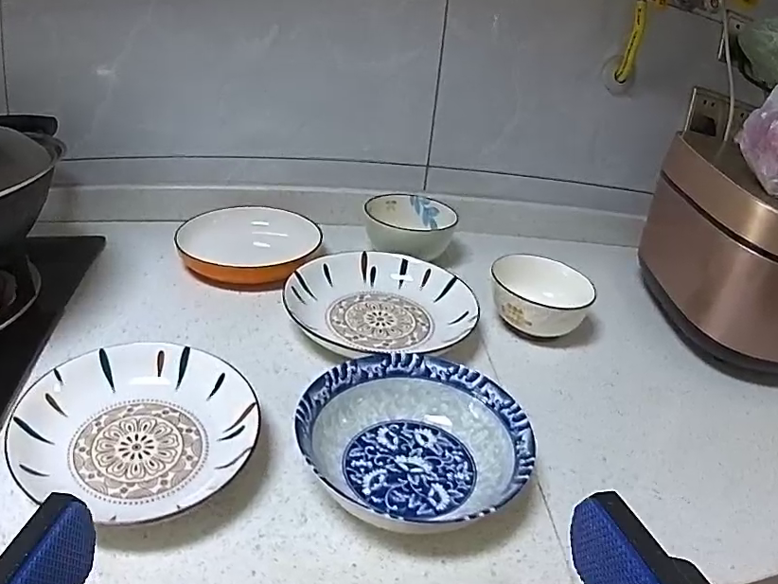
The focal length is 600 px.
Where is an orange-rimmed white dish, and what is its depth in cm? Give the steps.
Position in the image: (241, 248)
Endpoints: (176, 246), (320, 246)
Apparent size = 320 - 176 = 144 px
True size ≈ 18.1 cm
Distance = focal length · true size / apparent size = 600 · 18.1 / 144 = 75.4 cm
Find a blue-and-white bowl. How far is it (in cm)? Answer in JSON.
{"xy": [420, 444], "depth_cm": 46.9}
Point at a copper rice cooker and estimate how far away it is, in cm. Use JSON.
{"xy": [757, 277], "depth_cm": 54.1}
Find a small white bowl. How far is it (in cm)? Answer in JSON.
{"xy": [531, 303], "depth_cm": 60.3}
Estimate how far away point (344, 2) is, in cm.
69.8
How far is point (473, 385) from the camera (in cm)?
48.3
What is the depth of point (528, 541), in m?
0.400
